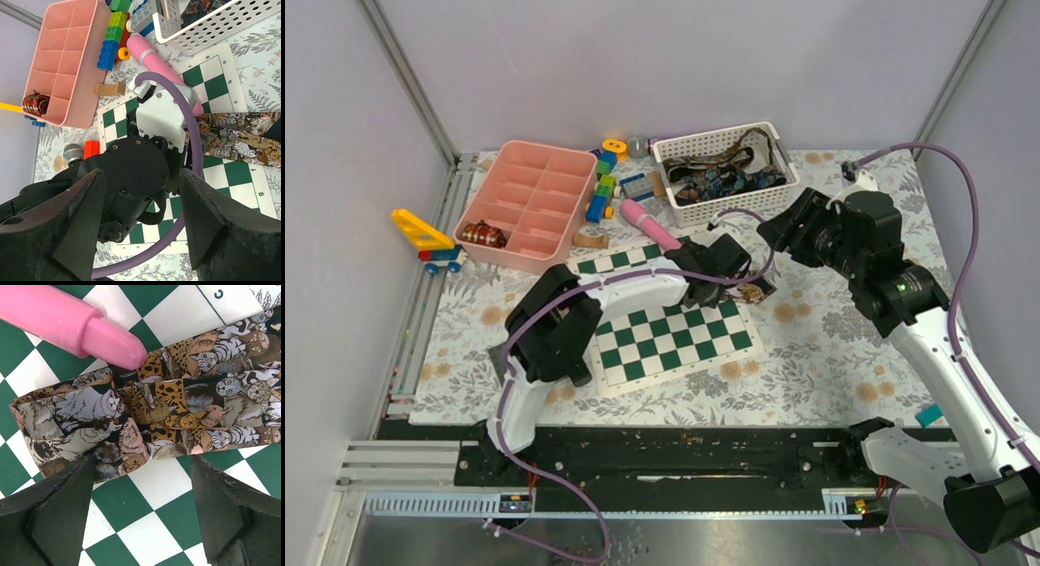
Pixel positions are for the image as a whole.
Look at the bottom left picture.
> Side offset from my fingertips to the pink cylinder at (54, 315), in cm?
Looks like 5.0 centimetres to the left.
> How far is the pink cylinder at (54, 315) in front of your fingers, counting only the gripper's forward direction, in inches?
Looks like 2.4 inches.
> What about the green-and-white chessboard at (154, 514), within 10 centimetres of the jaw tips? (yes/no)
Yes.
